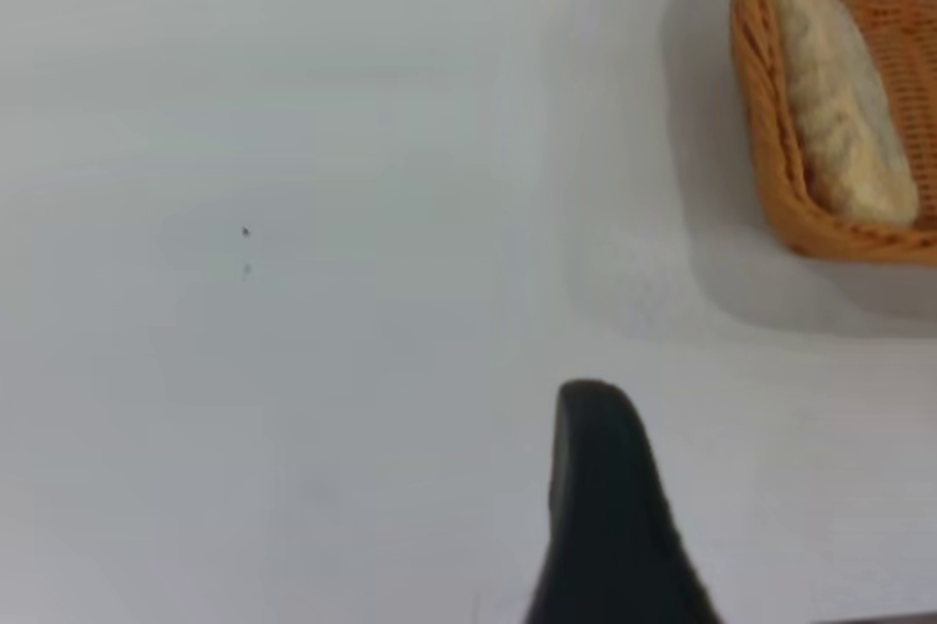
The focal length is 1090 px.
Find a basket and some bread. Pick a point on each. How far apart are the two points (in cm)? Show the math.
Basket: pixel (757, 132), depth ≈ 48.7 cm
Bread: pixel (841, 107), depth ≈ 48.0 cm
Gap in the image plane ≈ 3.5 cm
Depth gap = 48.7 − 48.0 = 0.7 cm
Total distance = √(gap in the image plane² + depth gap²) = √(3.5² + 0.7²) = 3.6 cm
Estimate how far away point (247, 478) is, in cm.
49.0
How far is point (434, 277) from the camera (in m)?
0.53
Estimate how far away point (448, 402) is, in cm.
50.3
